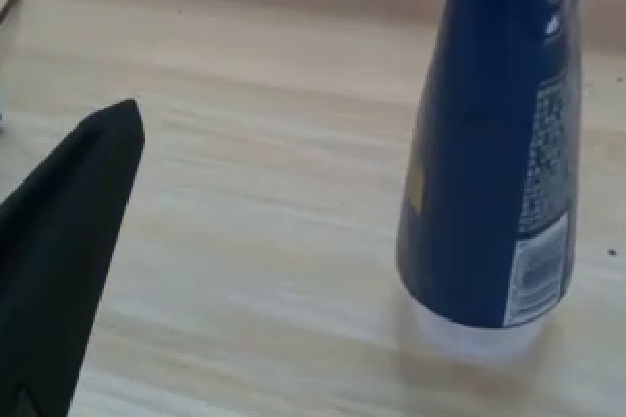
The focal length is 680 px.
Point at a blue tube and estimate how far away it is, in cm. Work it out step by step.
Location: (496, 86)
Edge pixels: (434, 52), (581, 73)
Span in pixels = √((581 − 434)² + (73 − 52)²) = 148 px
Real span ≈ 3.3 cm
Distance = focal length × real span ÷ span in pixels = 680 × 3.3 ÷ 148 = 15.2 cm
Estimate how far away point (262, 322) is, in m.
0.24
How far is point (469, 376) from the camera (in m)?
0.22
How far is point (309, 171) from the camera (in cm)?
31.0
